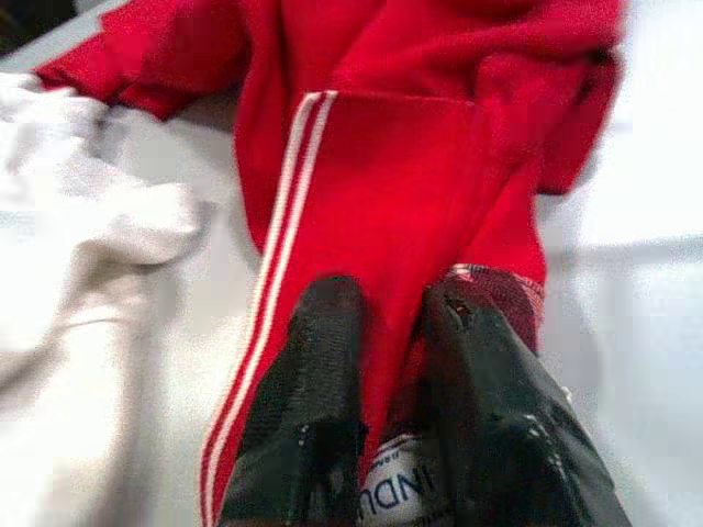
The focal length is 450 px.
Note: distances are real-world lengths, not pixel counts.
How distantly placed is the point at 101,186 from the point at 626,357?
0.207 meters

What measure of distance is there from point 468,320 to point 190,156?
7.66 inches

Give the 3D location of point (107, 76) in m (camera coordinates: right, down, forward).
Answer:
(-0.159, -0.124, 0.286)

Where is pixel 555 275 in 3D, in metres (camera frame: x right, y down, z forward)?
(0.059, 0.002, 0.130)

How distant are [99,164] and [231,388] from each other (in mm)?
143

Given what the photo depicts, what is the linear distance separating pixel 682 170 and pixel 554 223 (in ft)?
0.142

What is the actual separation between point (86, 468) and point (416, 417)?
0.095 metres

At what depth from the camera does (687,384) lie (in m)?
0.106

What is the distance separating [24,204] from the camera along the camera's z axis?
7.10 inches

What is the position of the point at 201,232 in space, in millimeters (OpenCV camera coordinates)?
(-64, -15, 187)

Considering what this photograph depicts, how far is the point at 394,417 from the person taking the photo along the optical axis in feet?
0.303

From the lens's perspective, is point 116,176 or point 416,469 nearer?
point 416,469

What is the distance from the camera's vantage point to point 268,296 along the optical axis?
12.4 centimetres

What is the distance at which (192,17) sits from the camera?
0.176 meters

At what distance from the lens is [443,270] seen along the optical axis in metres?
0.106

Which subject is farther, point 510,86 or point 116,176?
point 116,176

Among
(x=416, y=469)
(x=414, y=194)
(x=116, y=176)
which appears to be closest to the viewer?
(x=416, y=469)

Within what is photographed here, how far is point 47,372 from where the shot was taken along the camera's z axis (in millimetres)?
143

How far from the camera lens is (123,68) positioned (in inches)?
11.01

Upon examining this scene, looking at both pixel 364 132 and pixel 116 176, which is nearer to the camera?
pixel 364 132

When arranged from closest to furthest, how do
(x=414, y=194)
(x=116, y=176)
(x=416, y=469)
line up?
(x=416, y=469)
(x=414, y=194)
(x=116, y=176)

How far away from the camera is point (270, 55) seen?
143mm
